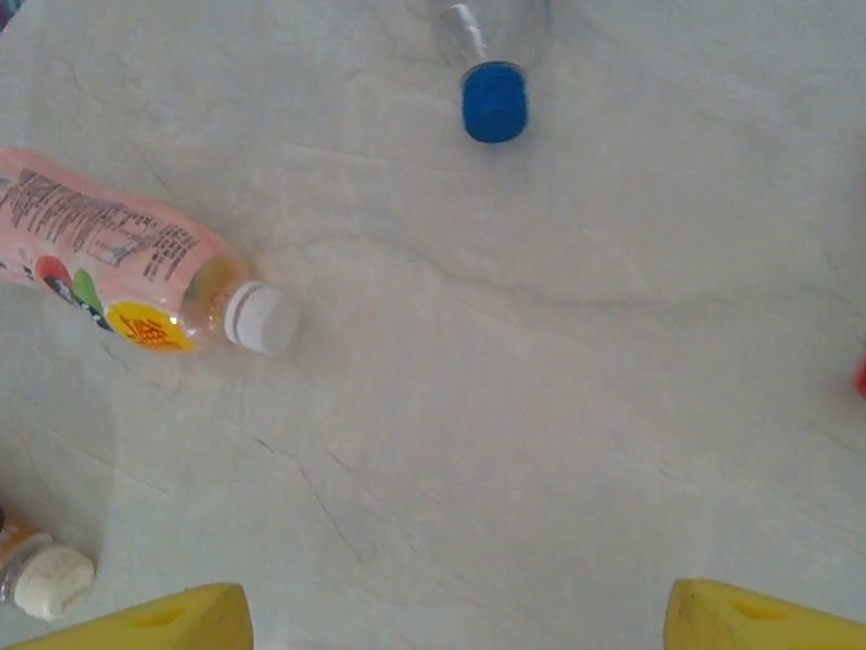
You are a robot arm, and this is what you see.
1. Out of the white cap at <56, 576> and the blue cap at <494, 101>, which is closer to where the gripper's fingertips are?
blue cap
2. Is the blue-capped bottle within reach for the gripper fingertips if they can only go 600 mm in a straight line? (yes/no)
Yes
